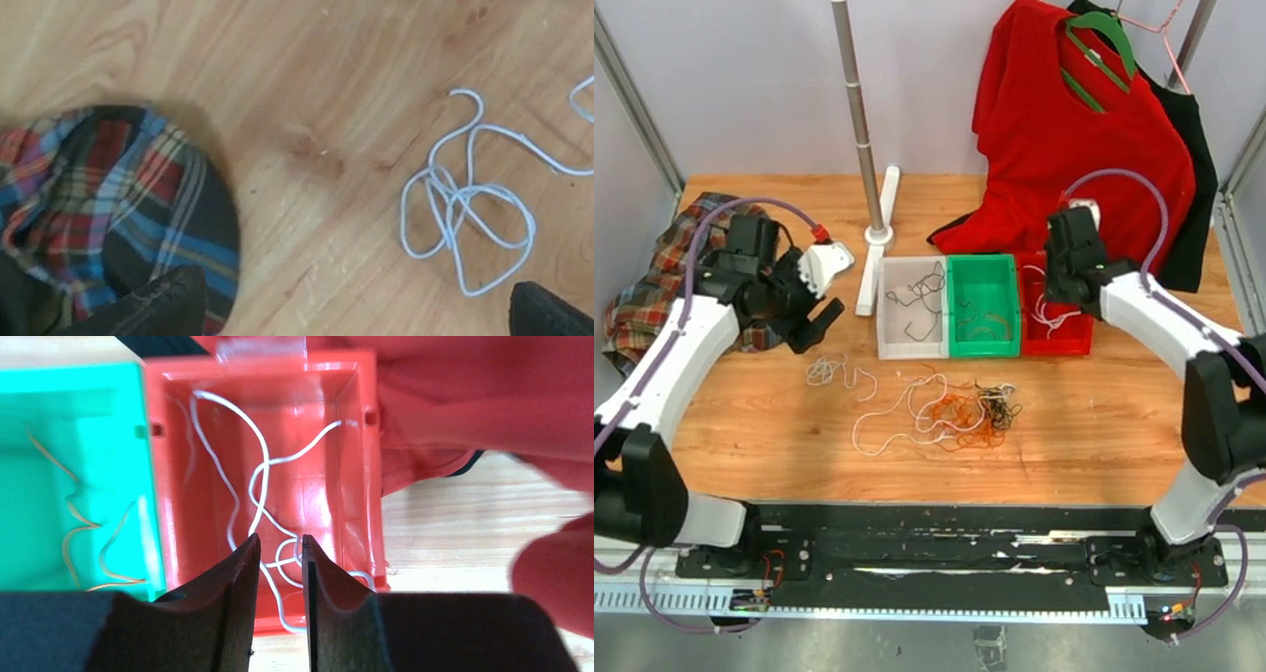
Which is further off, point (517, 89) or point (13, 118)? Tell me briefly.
Point (13, 118).
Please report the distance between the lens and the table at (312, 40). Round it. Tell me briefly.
28 centimetres from the camera.
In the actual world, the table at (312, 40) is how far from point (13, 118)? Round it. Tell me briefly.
It comes to 15 centimetres.
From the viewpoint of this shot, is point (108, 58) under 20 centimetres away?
No.
